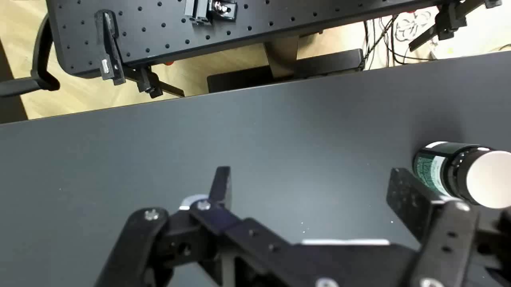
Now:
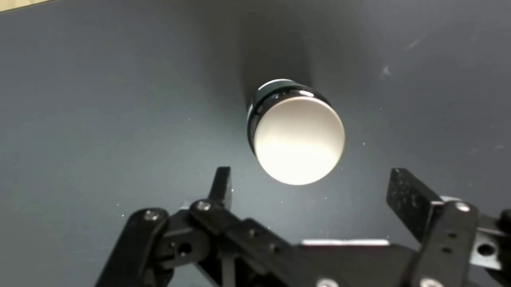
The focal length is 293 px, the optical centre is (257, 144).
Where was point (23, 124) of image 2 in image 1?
[251, 157]
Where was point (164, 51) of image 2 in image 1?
[357, 117]
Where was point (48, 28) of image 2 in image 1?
[284, 98]
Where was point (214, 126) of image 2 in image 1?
[385, 171]
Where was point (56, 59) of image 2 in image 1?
[285, 117]
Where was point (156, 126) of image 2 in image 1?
[342, 167]
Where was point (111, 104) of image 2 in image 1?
[314, 149]
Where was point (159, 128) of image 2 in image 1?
[344, 169]
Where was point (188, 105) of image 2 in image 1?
[368, 155]
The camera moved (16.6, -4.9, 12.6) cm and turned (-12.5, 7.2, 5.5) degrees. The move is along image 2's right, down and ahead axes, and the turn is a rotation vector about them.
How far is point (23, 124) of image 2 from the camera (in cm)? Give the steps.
In image 1: (251, 157)
Lens distortion: small
With the camera's turn undone = (251, 157) rotated by (12.5, -7.2, -5.5) degrees = (212, 95)
Shift in x = 212 - 23 = 189 px
Pixels from centre = 212 - 257 = -45 px
Depth = (focal length × move right - pixels from centre × move ahead) / shift = (293 × 16.6 - (-45) × 12.6) / 189 = (4863.8 - (-567)) / 189 = 5430.8 / 189 = 28.7 cm
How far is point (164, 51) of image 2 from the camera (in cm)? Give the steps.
In image 1: (357, 117)
Lens distortion: small
With the camera's turn undone = (357, 117) rotated by (12.5, -7.2, -5.5) degrees = (315, 44)
Shift in x = 315 - 164 = 151 px
Pixels from centre = 315 - 257 = 58 px
Depth = (focal length × move right - pixels from centre × move ahead) / shift = (293 × 16.6 - 58 × 12.6) / 151 = (4863.8 - 730.8) / 151 = 4133 / 151 = 27.4 cm
